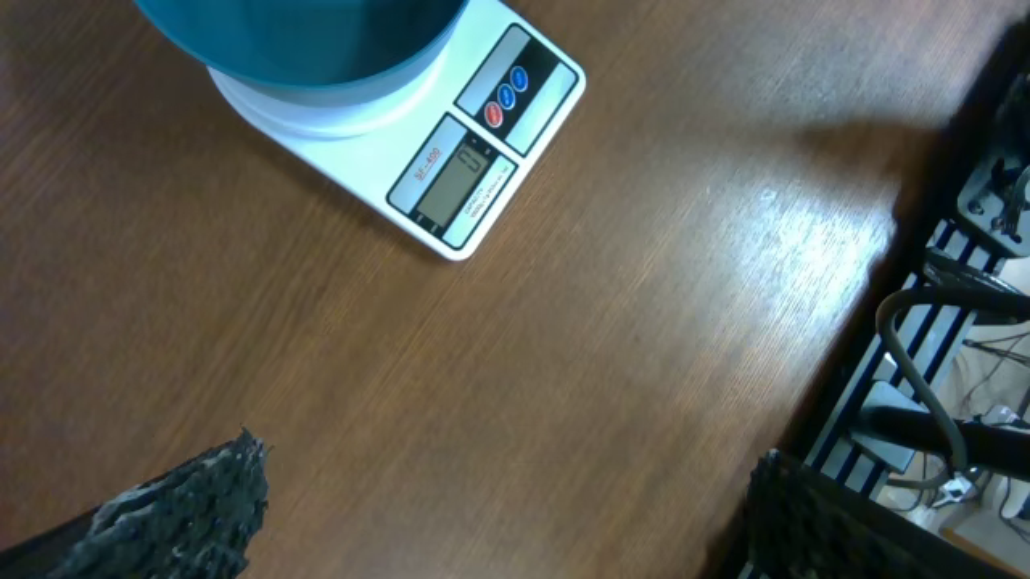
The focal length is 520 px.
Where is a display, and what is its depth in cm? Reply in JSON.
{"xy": [467, 166], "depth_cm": 32.4}
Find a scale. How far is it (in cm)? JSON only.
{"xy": [430, 150], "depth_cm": 31.9}
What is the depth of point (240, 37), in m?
0.284
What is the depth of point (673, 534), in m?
0.352
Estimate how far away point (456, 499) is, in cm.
33.2
